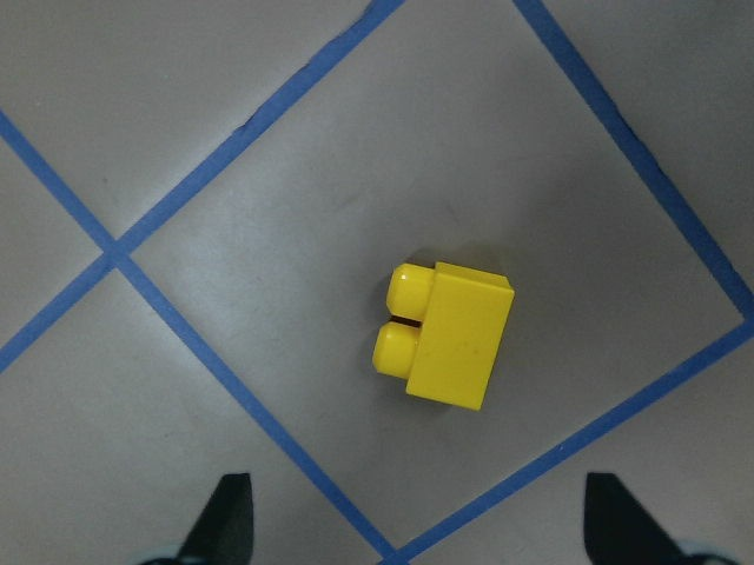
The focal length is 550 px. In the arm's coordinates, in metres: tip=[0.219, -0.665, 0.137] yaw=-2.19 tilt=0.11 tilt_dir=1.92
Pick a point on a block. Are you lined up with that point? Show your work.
Block: pixel (438, 344)
Where the gripper would land: (420, 359)
Offset right in the picture ≈ 0.009 m
Offset up in the picture ≈ 0.009 m
Picture right, in the arm's axes = (cos(yaw), sin(yaw)) = (cos(-2.19), sin(-2.19)) = (-0.580, -0.814)
Picture up, in the arm's axes = (-sin(yaw), cos(yaw)) = (0.814, -0.580)
Move = offset right × picture right + offset up × picture up = 0.009 × (-0.580, -0.814) + 0.009 × (0.814, -0.580) = (0.002, -0.013) m
New position = tip + move = (0.219, -0.665) + (0.002, -0.013) = (0.221, -0.678) m
Distance to move = √(0.002² + (-0.013)²) = 0.013 m
Lined up (within 0.02 m)? 0.013 < 0.02, so yes
